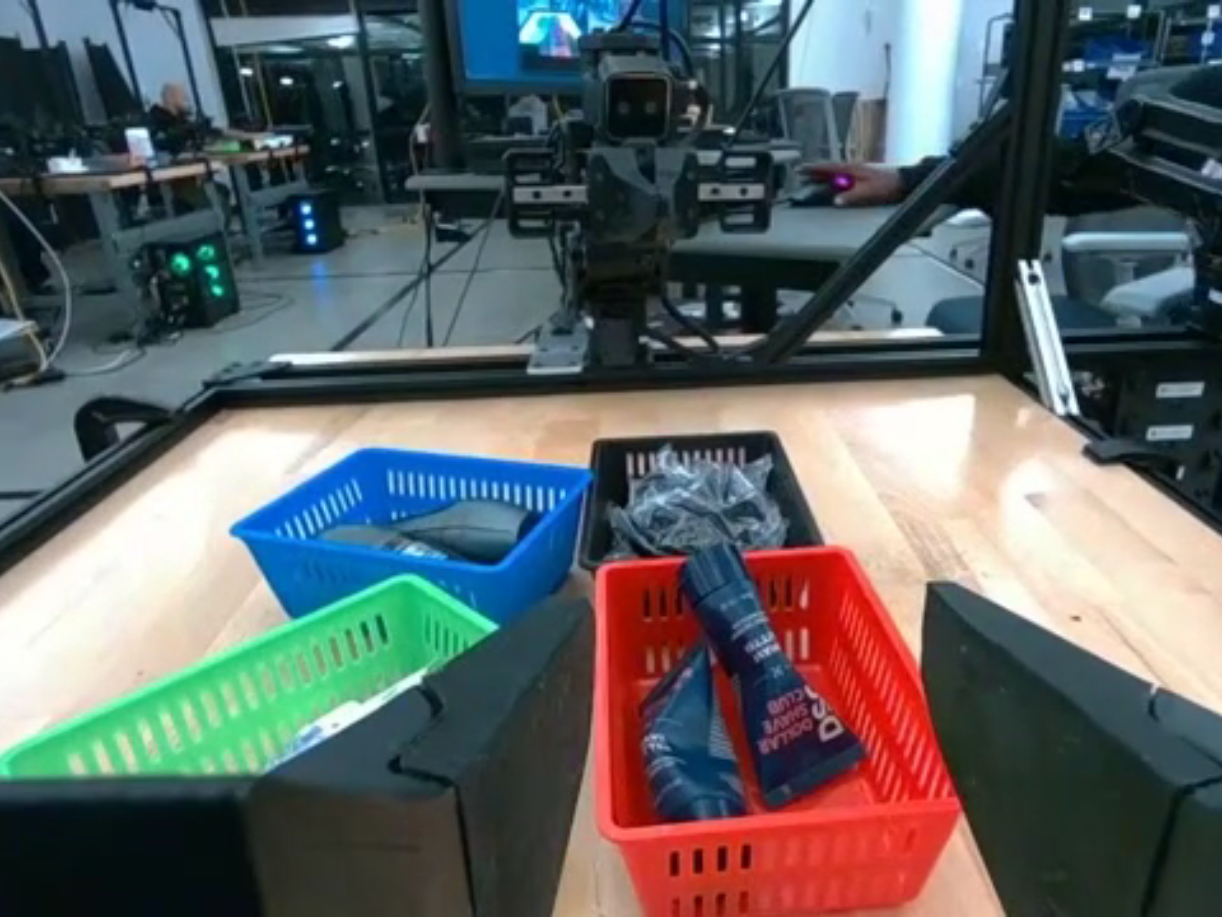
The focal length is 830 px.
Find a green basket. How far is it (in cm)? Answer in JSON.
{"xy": [210, 722], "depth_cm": 30.4}
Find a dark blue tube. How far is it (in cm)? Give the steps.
Location: (805, 747)
Edges: (701, 551), (819, 785)
Size in pixels = sqrt((819 - 701)**2 + (785 - 551)**2) = 262 px
Physical size ~ 10.4 cm
Depth = focal length * physical size / size in pixels = 830 * 10.4 / 262 = 32.9 cm
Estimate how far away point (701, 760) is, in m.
0.30
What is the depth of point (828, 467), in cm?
60.0
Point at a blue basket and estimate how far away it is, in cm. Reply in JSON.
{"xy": [385, 485], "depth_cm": 49.8}
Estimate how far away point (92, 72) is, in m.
3.78
